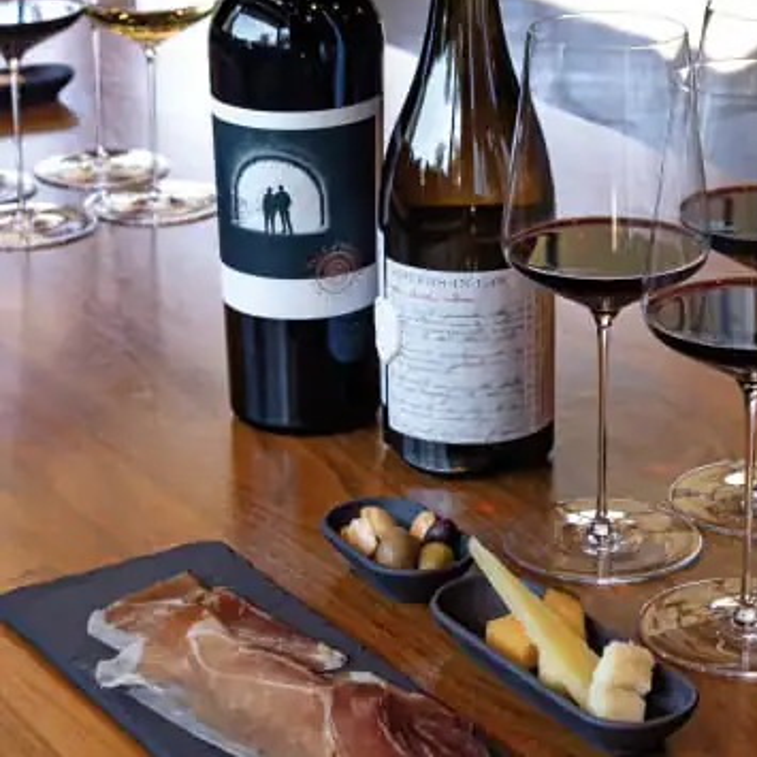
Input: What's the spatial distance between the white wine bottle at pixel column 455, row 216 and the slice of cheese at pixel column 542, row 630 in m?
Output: 0.3
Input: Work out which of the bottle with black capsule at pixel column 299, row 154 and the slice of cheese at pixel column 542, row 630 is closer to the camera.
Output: slice of cheese
